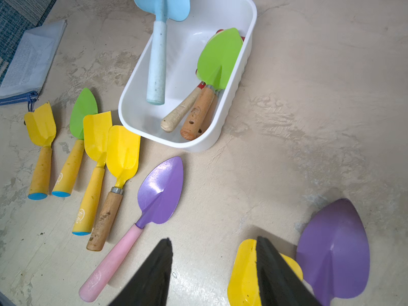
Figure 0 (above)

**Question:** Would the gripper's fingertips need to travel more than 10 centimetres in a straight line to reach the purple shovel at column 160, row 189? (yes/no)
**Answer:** Yes.

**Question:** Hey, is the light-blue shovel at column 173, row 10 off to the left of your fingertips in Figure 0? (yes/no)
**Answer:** Yes.

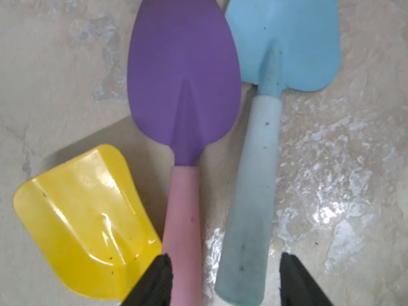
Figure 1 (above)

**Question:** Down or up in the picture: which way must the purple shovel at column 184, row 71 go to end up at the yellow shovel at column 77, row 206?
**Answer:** Down.

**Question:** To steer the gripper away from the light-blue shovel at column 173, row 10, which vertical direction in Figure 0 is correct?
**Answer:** Down.

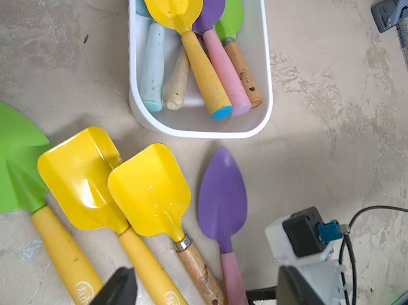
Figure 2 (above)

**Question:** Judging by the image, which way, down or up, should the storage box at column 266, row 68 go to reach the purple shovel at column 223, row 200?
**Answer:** Down.

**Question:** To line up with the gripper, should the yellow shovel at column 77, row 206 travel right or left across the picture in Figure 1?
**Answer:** Right.

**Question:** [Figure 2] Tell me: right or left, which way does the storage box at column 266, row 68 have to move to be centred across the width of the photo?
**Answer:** Left.

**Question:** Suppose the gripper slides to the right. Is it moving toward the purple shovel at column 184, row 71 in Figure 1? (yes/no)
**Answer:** No.

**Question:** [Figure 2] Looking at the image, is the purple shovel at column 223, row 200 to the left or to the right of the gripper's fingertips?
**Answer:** Right.

